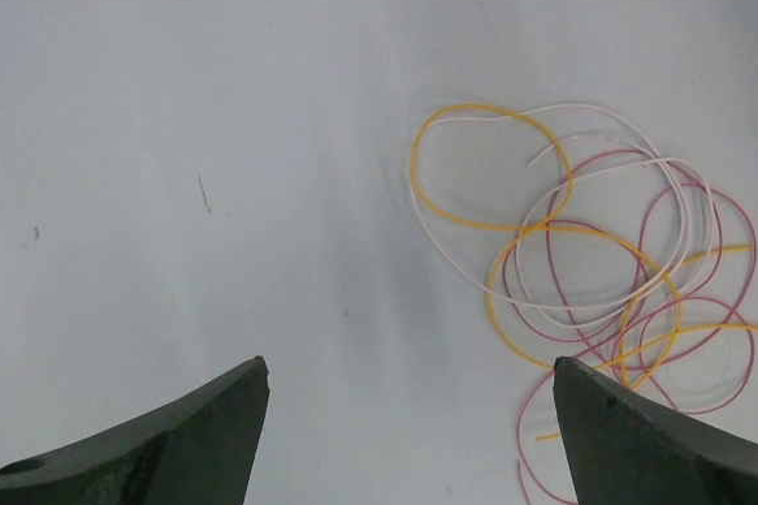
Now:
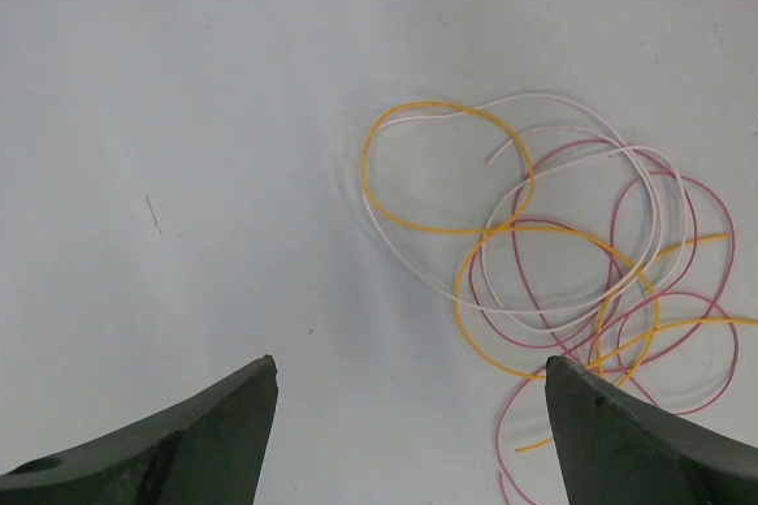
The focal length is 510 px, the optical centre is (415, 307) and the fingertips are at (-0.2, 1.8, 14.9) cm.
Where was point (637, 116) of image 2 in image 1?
[673, 131]
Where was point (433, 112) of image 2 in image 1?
[480, 115]
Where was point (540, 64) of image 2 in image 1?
[584, 76]
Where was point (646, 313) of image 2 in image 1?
[669, 316]
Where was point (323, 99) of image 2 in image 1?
[377, 96]
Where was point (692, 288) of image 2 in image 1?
[714, 294]
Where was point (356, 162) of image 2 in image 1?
[405, 156]
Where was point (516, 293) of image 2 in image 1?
[547, 289]
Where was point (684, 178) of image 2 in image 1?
[713, 191]
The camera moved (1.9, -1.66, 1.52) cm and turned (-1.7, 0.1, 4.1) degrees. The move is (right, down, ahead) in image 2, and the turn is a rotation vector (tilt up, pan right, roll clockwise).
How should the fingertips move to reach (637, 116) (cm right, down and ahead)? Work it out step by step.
Same point in image 1: (673, 131)
Lens distortion: small
Corrected for the turn = (673, 131) rotated by (1.7, -0.1, -4.1) degrees = (661, 96)
Shift in x = 661 − 637 = 24 px
Pixels from centre = 661 − 415 = 246 px
Depth = (focal length × move right − pixels from centre × move ahead) / shift = (510 × 1.9 − 246 × 1.52) / 24 = (969 − 373.92) / 24 = 595.08 / 24 = 24.8 cm
Right of the camera ≈ 10.9 cm
Down from the camera ≈ -9.4 cm
From the fingertips = (right, down, depth) − fingertips = (10.9, -9.4, 24.8) − (-0.2, 1.8, 14.9) = (11.1, -11.2, 9.9) cm
Between the fingers? no
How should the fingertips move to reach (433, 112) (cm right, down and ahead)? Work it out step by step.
Same point in image 1: (480, 115)
Lens distortion: small
Corrected for the turn = (480, 115) rotated by (1.7, -0.1, -4.1) degrees = (465, 93)
Shift in x = 465 − 433 = 32 px
Pixels from centre = 465 − 415 = 50 px
Depth = (focal length × move right − pixels from centre × move ahead) / shift = (510 × 1.9 − 50 × 1.52) / 32 = (969 − 76) / 32 = 893 / 32 = 27.9 cm
Right of the camera = (x − centre x) × depth / focal length = (433 − 415) × 27.9 / 510 = 1.0 cm
Down from the camera = (y − centre y) × depth / focal length = (112 − 307) × 27.9 / 510 = -10.7 cm
From the fingertips = (right, down, depth) − fingertips = (1.0, -10.7, 27.9) − (-0.2, 1.8, 14.9) = (1.2, -12.5, 13.0) cm
Between the fingers? no
